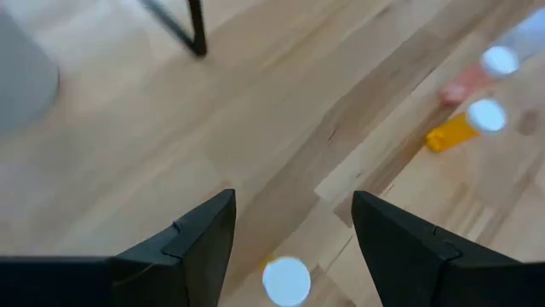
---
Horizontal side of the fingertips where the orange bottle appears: right
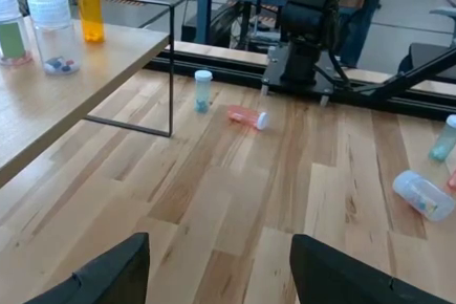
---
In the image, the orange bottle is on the left.
